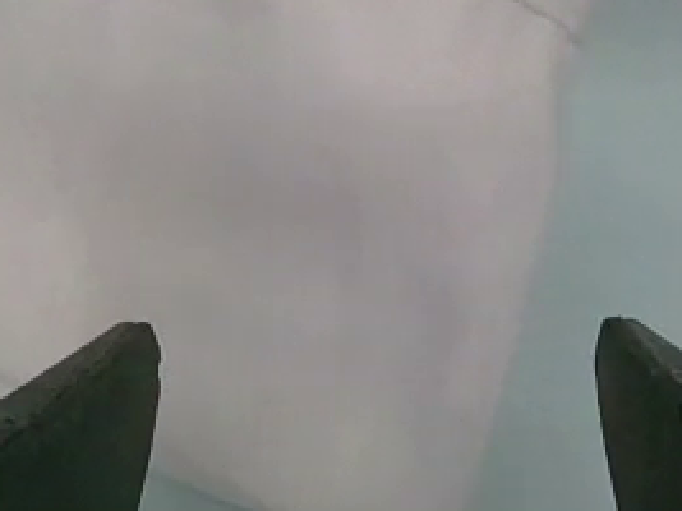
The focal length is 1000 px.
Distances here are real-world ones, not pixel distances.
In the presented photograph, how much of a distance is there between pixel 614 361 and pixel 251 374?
10.2 centimetres

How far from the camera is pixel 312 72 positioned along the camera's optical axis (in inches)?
9.32

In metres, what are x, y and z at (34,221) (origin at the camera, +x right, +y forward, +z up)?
(-0.076, 0.249, 0.009)

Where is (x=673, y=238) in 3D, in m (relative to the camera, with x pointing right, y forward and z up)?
(0.074, 0.222, 0.004)

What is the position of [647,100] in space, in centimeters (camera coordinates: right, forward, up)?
(6.9, 22.6, 3.6)

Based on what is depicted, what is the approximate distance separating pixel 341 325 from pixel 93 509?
105mm

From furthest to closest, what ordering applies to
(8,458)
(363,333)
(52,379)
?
(363,333) → (52,379) → (8,458)

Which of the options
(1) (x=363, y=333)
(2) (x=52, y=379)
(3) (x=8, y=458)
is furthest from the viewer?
(1) (x=363, y=333)

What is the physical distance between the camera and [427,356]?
0.219m

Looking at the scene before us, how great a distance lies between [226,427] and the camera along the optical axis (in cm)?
22.6

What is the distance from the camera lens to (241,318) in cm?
22.8

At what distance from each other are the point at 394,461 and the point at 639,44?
0.109 meters

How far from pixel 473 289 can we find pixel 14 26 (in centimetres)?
13.3

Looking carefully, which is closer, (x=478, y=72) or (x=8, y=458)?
(x=8, y=458)

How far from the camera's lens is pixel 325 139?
0.231 meters

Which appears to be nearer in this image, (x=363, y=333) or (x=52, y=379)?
(x=52, y=379)

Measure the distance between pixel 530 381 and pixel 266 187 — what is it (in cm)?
7.4

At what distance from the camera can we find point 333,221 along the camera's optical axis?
8.94 inches

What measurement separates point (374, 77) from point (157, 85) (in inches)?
2.08

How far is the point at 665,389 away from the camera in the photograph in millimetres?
116

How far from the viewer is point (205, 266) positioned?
0.765 ft

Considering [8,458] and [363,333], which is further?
[363,333]

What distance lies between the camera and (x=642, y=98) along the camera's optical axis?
0.741ft
